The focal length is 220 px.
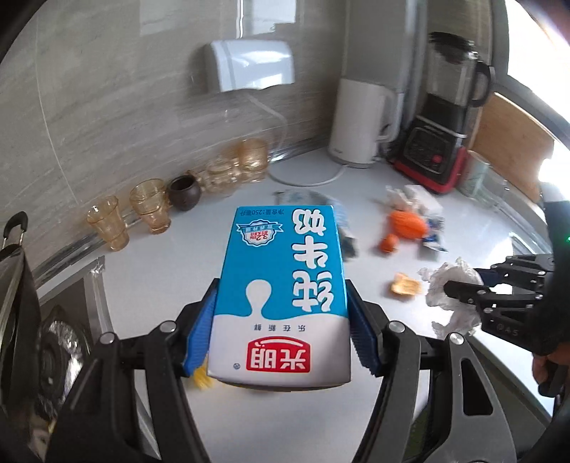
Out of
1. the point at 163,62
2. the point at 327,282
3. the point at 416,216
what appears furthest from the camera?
the point at 416,216

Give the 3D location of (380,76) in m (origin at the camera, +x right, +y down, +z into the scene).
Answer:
(0.297, -0.465, 0.484)

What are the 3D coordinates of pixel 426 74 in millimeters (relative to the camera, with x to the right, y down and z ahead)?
(449, -485, 429)

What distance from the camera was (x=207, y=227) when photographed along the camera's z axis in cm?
39.8

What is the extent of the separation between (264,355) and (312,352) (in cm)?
2.0

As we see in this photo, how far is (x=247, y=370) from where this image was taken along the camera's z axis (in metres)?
0.078

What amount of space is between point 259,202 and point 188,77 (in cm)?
30.4

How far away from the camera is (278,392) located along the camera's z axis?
0.204 metres

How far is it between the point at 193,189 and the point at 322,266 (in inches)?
14.72

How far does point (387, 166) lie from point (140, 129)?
2.177 feet

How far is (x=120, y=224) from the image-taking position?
0.340 m

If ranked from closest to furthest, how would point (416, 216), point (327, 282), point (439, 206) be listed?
point (327, 282) → point (416, 216) → point (439, 206)

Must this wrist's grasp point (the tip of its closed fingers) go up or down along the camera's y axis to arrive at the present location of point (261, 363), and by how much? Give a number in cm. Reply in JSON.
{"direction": "down", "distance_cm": 2.0}

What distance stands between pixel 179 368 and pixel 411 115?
0.777 meters

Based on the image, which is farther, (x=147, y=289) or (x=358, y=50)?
(x=358, y=50)

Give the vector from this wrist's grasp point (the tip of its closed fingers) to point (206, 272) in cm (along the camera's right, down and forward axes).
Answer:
(-11.6, 2.8, 19.6)

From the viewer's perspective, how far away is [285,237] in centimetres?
12.1

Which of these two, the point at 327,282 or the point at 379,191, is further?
the point at 379,191

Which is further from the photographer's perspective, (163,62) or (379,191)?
(379,191)

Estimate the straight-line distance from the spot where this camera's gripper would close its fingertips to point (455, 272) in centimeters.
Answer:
17.2

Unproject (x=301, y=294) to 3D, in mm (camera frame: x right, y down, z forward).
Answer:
(10, 29, 100)

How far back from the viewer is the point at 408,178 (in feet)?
1.854

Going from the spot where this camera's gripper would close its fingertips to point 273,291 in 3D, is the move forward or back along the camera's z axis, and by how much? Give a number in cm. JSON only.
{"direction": "back", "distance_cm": 2.9}

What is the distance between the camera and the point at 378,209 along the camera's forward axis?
1.466ft

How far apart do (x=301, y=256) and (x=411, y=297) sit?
0.281 metres

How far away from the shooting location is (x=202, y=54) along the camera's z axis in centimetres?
30.3

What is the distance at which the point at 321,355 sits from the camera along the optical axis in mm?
81
